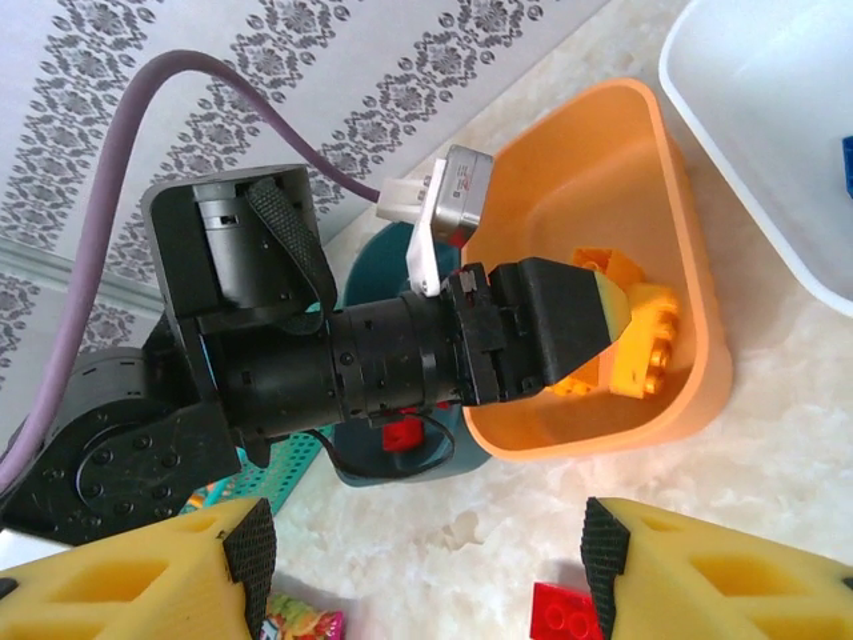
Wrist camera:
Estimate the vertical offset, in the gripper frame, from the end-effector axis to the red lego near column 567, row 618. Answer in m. Move the gripper 0.212 metres down.
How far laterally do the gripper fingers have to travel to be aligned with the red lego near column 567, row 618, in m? About 0.081 metres right.
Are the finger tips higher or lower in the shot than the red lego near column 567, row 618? In the shot, the finger tips appear higher than the red lego near column 567, row 618.
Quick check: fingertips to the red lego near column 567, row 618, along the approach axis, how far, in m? Something like 0.129 metres.
